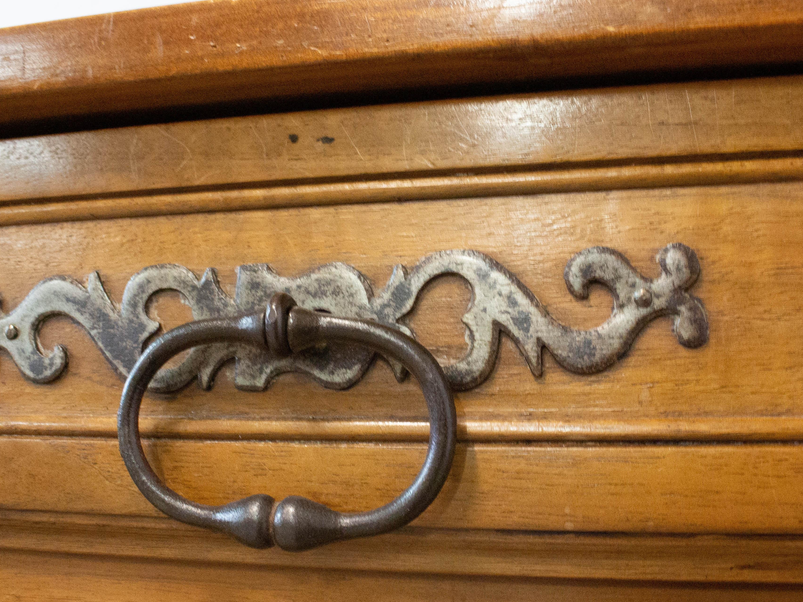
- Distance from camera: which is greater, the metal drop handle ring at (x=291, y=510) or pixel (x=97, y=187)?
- Pixel (x=97, y=187).
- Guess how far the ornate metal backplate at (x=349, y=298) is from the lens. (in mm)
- Approximately 192 mm.
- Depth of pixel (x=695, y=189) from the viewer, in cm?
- Approximately 18.2 cm.
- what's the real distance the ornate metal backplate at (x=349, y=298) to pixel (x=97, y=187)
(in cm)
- Approximately 8.1 cm.
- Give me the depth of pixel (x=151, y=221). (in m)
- Approximately 0.209 m.
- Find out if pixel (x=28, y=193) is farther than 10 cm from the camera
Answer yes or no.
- Yes.
